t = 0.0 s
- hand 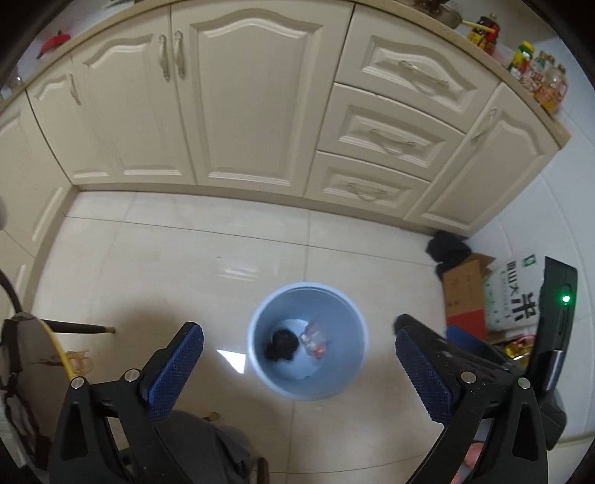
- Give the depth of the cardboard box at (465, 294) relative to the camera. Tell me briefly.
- Around 73.5 cm.
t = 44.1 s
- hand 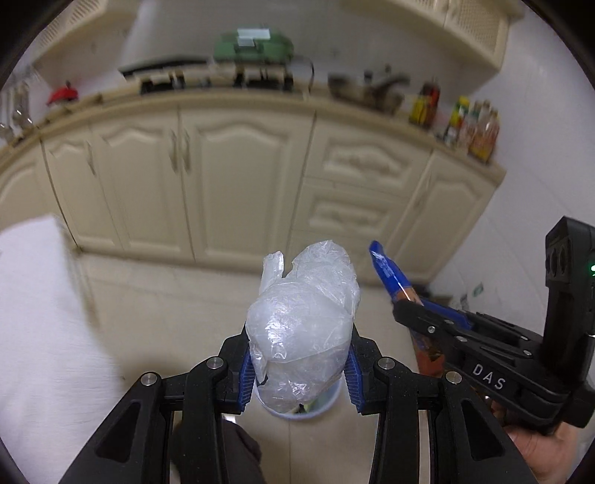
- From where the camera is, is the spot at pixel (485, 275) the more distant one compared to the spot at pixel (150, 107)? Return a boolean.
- True
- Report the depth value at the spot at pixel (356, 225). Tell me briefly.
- 92.3 cm, roughly.
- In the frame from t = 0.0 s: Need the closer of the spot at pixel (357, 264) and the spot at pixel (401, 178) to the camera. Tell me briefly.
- The spot at pixel (401, 178) is the nearer one.
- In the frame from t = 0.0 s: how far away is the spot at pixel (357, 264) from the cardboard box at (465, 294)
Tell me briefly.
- approx 45.6 cm
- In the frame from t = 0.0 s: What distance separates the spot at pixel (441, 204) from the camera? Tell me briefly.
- It's about 69.9 cm away.
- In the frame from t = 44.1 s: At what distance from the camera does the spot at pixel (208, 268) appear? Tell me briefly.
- Around 110.5 cm.
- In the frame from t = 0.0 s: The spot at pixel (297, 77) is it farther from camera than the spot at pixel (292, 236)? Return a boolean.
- False
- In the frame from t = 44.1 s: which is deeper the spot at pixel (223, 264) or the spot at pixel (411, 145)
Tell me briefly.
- The spot at pixel (223, 264) is deeper.
